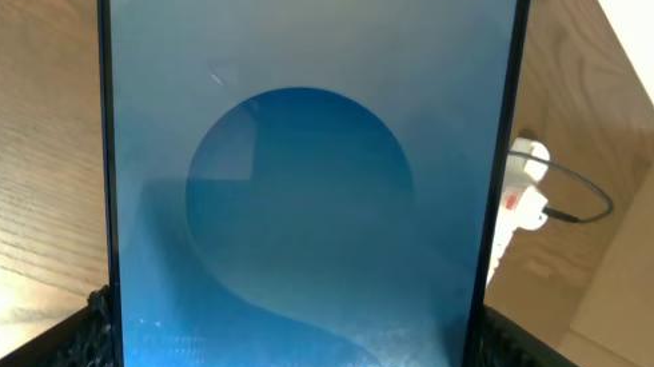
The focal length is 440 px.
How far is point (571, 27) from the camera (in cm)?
56.1
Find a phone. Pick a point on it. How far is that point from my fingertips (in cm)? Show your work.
Where the fingertips would meet: pixel (291, 329), depth ≈ 9.5 cm
Phone: pixel (311, 55), depth ≈ 7.4 cm
Forward = object depth - fingertip depth = 7.4 - 9.5 = -2.1 cm
Right of the fingertips ≈ 0.4 cm
Down from the fingertips ≈ -5.4 cm
Distance = √(forward² + right² + down²) = √((-2.1)² + 0.4² + (-5.4)²) = 5.8 cm
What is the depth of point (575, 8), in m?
0.555
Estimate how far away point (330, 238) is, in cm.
8.2
